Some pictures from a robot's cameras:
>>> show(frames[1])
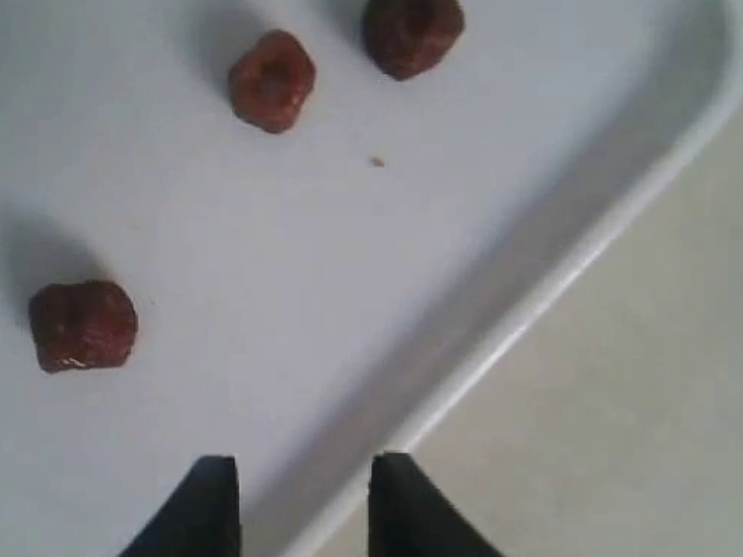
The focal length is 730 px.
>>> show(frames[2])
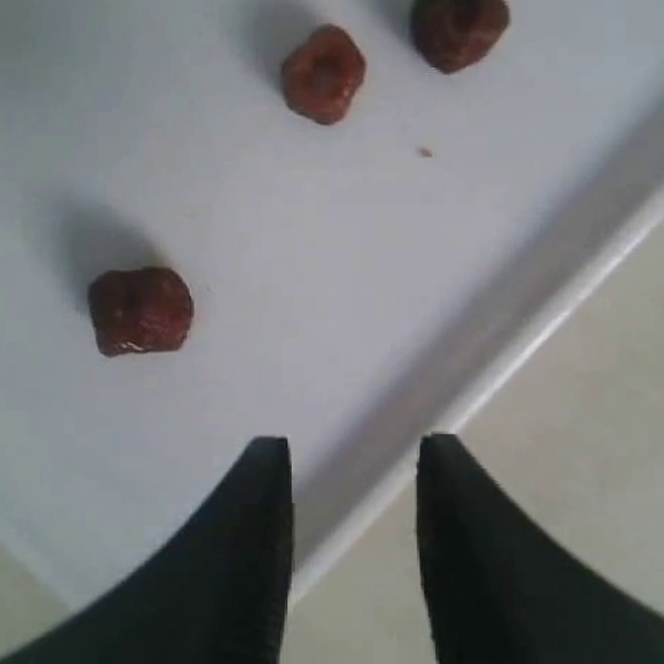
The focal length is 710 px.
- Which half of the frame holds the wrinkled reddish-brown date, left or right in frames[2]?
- left
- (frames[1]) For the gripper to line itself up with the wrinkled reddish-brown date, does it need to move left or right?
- left
